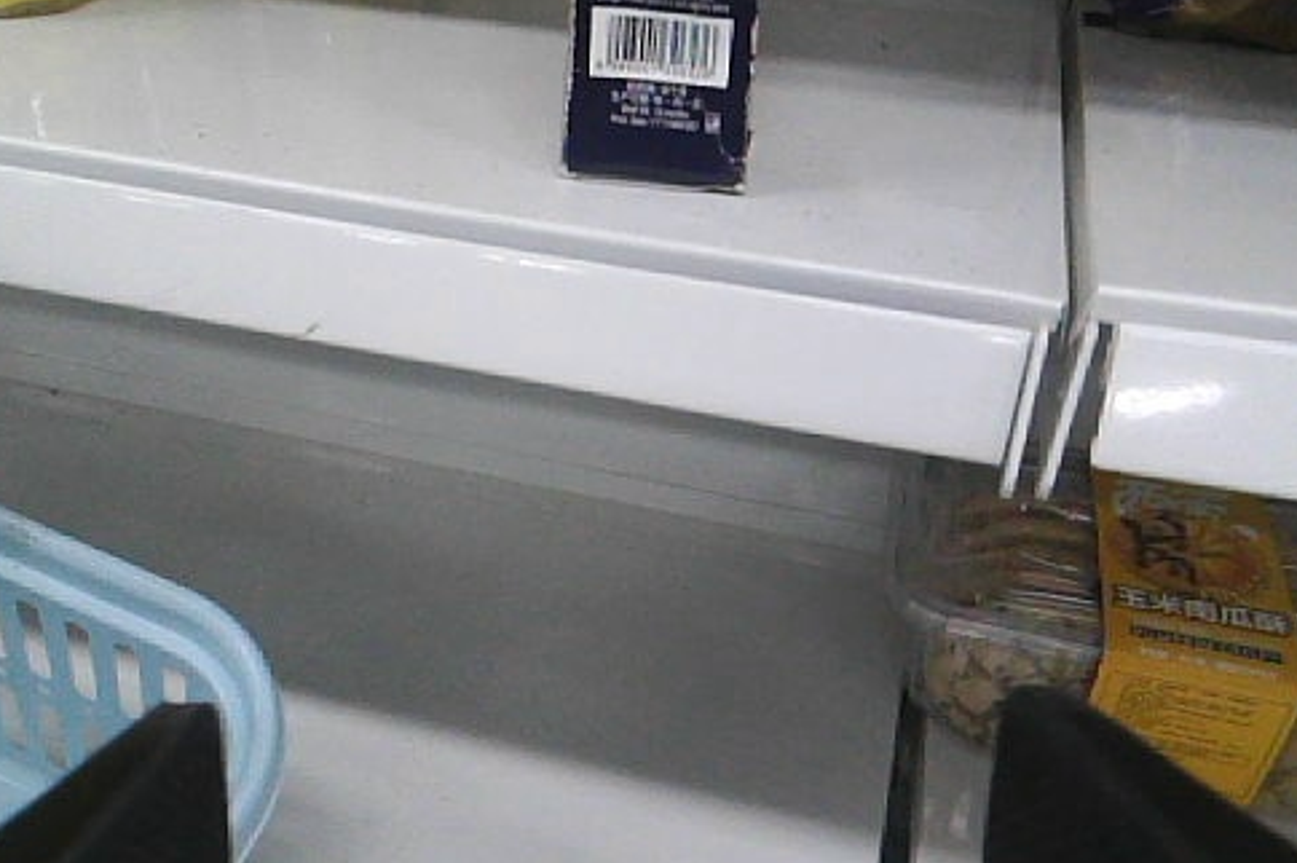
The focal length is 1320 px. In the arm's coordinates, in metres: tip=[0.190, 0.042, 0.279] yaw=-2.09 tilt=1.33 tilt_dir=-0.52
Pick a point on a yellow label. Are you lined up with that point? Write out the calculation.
Yellow label: pixel (1204, 671)
Spot straight below the gripper: below the image
Gap right in the image ≈ 0.238 m
Gap up in the image ≈ 0.283 m
Image right, in the arm's axes = (cos(yaw), sin(yaw)) = (cos(-2.09), sin(-2.09)) = (-0.496, -0.868)
Image up, in the arm's axes = (-sin(yaw), cos(yaw)) = (0.868, -0.496)
Move = gap right · image right + gap up · image up = 0.238 · (-0.496, -0.868) + 0.283 · (0.868, -0.496) = (0.128, -0.347) m
Goal = tip + move = (0.190, 0.042) + (0.128, -0.347) = (0.318, -0.305) m
Length of the move = √(0.128² + (-0.347)²) = 0.370 m
Lined up (within 0.02 m)? 0.370 ≥ 0.02, so no
